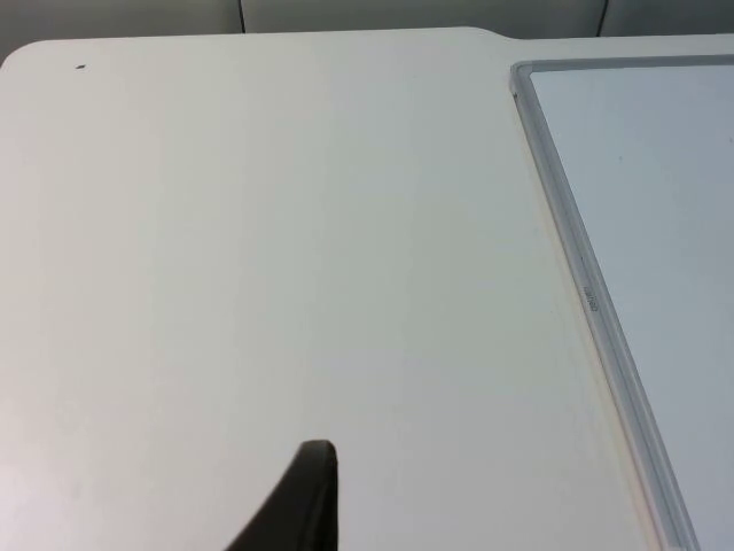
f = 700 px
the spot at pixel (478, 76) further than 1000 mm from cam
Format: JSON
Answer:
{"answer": false}
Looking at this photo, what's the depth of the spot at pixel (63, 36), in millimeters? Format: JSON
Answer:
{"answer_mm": 780}
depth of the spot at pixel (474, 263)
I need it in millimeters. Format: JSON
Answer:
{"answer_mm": 520}
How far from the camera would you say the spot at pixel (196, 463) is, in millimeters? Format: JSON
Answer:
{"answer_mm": 414}
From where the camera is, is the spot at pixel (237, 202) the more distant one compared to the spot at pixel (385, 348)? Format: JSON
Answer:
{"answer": true}
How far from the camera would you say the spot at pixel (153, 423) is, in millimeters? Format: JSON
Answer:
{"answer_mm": 432}
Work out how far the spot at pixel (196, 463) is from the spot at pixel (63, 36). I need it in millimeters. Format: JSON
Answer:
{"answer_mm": 577}
